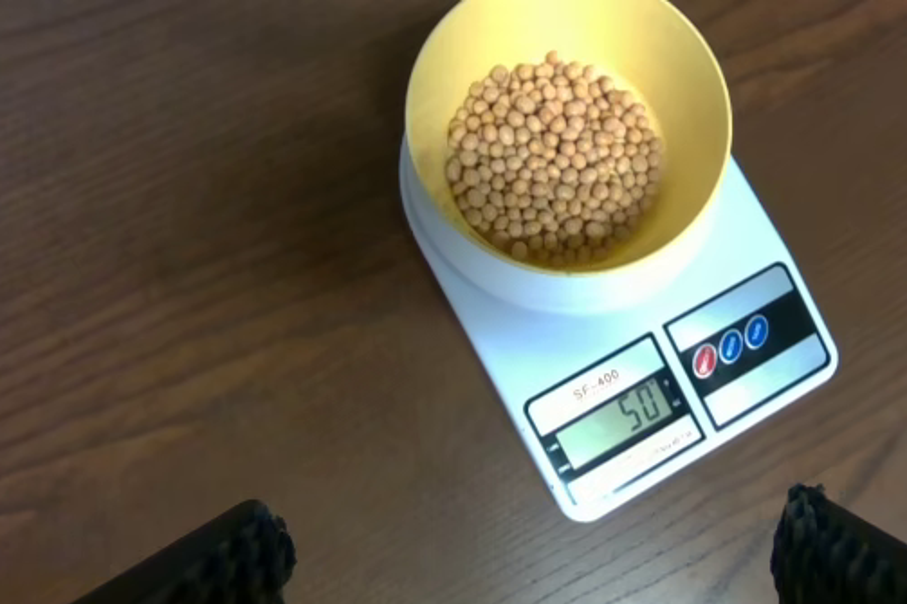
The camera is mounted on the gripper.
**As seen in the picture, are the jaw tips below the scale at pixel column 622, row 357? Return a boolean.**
True.

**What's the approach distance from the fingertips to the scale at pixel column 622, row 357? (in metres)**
Close to 0.159 metres.

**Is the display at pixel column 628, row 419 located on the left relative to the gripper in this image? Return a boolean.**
False

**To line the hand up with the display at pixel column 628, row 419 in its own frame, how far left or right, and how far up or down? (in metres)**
Move the gripper 0.043 metres to the right and 0.080 metres down.

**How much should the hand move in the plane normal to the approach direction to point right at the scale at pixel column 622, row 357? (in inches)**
In gripper coordinates, pointing the fingers straight at the scale at pixel column 622, row 357 calls for a shift of 1.6 inches to the right and 2.2 inches down.

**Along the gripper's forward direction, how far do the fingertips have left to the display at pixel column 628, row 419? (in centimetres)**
14.6 centimetres or so.

